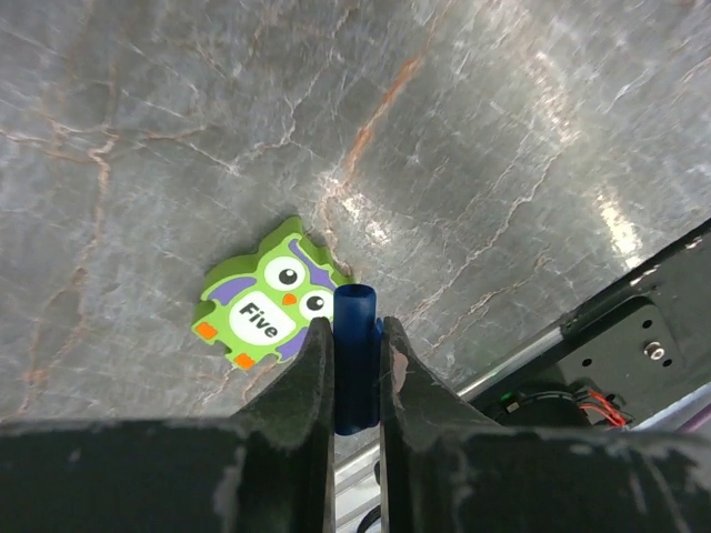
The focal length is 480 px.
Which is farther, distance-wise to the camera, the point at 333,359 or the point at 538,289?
the point at 538,289

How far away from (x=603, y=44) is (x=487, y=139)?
0.061 meters

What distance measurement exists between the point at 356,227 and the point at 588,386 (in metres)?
0.183

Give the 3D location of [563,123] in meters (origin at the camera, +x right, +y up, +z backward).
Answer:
(0.095, 0.065, -0.215)

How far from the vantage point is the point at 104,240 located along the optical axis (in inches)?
8.40

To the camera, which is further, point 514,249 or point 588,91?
point 514,249

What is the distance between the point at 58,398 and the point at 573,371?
0.288 metres

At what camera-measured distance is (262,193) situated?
0.698 ft

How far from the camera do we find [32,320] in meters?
0.228

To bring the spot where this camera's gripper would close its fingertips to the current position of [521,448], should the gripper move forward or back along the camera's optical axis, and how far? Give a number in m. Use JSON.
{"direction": "back", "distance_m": 0.117}

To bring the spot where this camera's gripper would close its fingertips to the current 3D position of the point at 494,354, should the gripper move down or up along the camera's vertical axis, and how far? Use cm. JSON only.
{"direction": "down", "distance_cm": 3.3}

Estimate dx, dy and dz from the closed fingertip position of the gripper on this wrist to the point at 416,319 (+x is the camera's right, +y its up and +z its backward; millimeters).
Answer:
(31, -9, -109)

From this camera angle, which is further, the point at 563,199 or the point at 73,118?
the point at 563,199

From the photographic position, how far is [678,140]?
22.7cm

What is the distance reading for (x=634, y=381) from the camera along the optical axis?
0.975ft

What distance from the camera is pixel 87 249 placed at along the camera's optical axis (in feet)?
0.703

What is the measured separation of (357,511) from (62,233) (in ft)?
0.830

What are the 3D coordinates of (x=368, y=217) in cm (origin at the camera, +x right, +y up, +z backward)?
(0.6, 2.3, -22.5)

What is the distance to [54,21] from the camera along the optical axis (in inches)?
6.77

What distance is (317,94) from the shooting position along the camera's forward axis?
0.196m

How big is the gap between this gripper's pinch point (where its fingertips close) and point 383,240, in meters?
0.090

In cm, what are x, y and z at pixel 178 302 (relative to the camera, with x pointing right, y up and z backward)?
(-8.5, -1.7, -23.3)

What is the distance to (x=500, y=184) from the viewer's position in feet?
0.742

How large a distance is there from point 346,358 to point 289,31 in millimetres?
135

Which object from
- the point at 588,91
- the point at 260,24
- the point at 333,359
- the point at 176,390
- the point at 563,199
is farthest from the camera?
the point at 176,390

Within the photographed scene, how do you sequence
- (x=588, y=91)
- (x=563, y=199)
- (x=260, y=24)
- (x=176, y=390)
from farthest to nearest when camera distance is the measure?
(x=176, y=390) > (x=563, y=199) > (x=588, y=91) > (x=260, y=24)
